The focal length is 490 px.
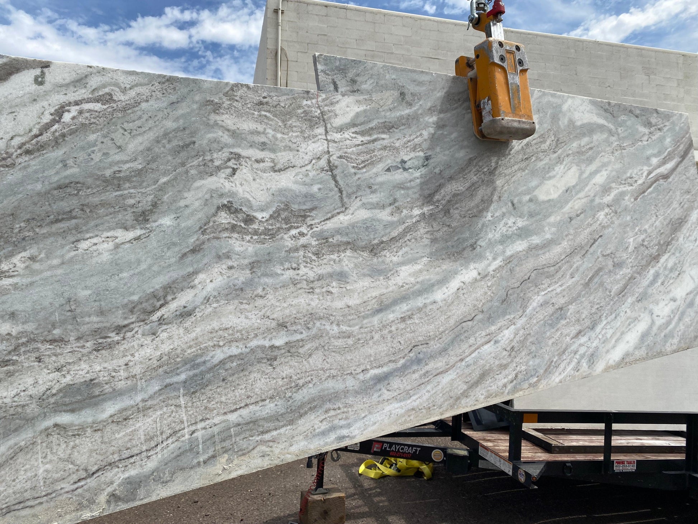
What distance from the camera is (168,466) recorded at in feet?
5.23

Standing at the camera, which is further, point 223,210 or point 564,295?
point 564,295

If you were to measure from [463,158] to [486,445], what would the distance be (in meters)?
2.26

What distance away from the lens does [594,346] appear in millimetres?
2199

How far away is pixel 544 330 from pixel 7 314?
6.63ft

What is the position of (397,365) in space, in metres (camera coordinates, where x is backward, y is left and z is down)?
(-1.89, -0.19, 0.40)

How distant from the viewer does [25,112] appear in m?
1.53

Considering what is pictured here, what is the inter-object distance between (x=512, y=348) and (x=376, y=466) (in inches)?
104

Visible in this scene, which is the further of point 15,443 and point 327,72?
point 327,72

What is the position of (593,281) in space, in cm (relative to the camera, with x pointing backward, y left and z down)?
(-224, -113, 9)

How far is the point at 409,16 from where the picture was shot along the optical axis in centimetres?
611

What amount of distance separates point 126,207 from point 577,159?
1.95m

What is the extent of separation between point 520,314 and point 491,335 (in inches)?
6.7

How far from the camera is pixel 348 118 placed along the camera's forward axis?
1916 mm

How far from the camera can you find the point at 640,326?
2287mm

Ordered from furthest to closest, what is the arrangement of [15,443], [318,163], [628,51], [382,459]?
[628,51] > [382,459] > [318,163] > [15,443]

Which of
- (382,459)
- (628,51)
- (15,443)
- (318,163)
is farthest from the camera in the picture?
(628,51)

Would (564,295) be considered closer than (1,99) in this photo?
No

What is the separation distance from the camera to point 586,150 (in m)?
2.30

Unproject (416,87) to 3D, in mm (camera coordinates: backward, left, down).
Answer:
(-2014, -279, -723)

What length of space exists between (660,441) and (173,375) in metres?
3.82

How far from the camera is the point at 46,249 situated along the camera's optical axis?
154 centimetres

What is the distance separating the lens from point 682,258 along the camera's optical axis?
2.41m
